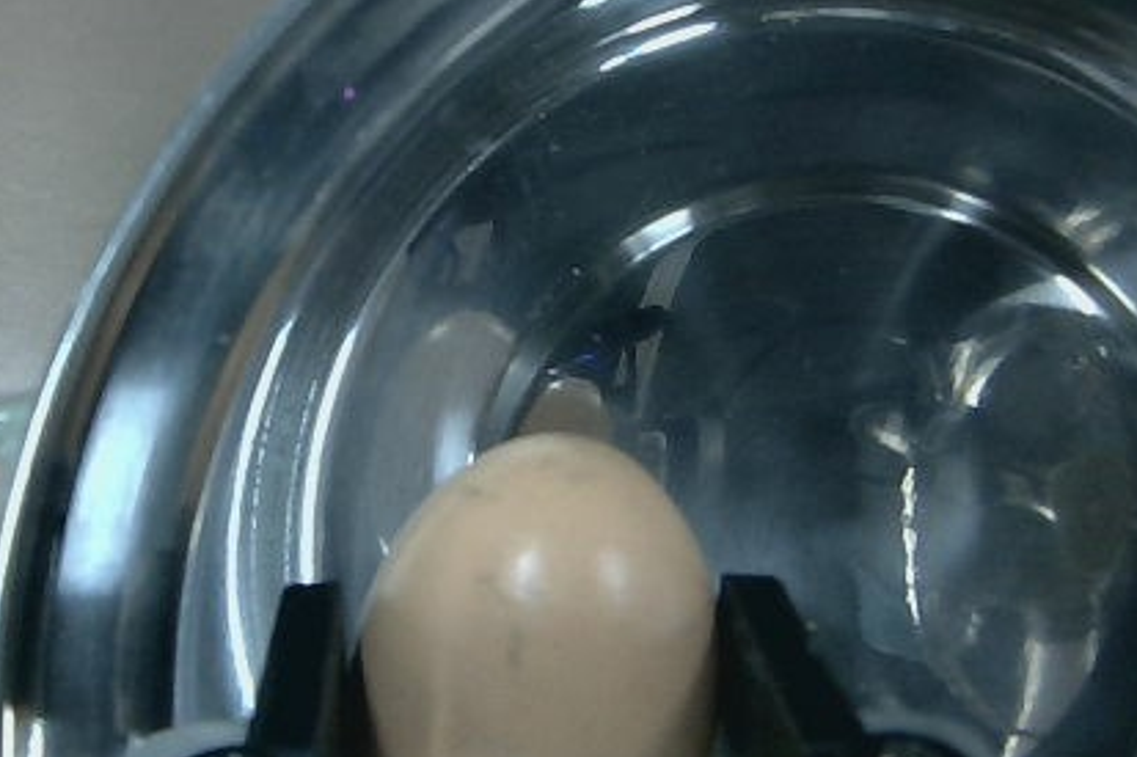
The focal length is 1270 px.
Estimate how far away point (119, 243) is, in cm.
13.9
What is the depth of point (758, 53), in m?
0.203
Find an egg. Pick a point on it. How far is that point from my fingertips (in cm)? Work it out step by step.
Where the fingertips would meet: pixel (527, 659), depth: about 16.0 cm
Egg: pixel (540, 609), depth: about 14.3 cm
Forward = object depth - fingertip depth = 14.3 - 16.0 = -1.7 cm
Right of the fingertips: about 0.0 cm
Down from the fingertips: about -1.2 cm
Total distance = sqrt(forward^2 + right^2 + down^2) = sqrt((-1.7)^2 + 0.0^2 + (-1.2)^2) = 2.1 cm
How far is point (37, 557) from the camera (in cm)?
13.9
